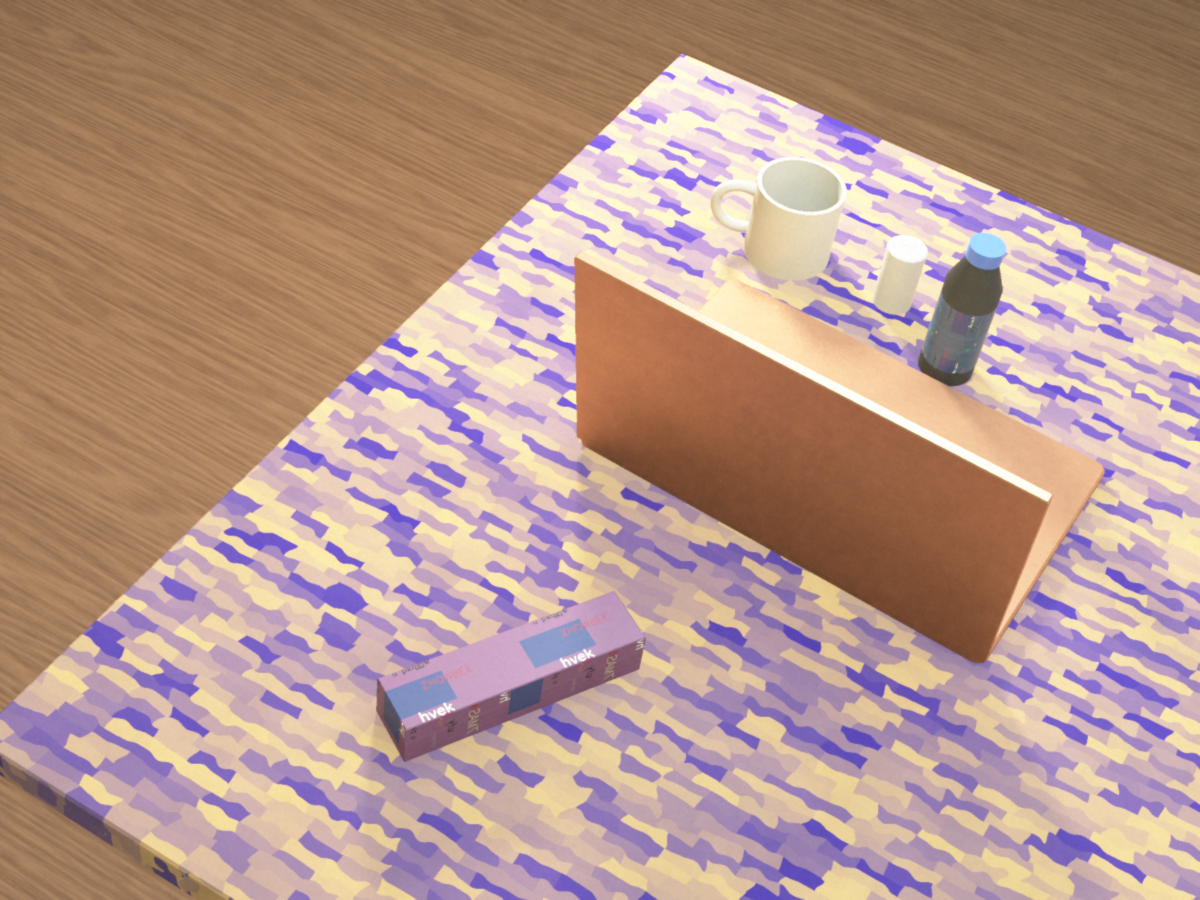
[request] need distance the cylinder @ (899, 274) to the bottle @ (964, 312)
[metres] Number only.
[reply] 0.10
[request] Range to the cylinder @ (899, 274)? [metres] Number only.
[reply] 1.53
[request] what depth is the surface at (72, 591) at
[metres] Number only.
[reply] 2.29
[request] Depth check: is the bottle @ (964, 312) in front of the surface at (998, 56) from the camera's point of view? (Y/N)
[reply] Y
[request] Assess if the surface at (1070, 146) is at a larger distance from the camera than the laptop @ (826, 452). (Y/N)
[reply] Y
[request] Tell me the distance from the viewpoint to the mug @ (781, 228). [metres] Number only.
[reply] 1.54
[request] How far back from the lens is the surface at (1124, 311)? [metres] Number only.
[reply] 1.60
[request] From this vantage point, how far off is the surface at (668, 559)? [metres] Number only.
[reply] 1.35
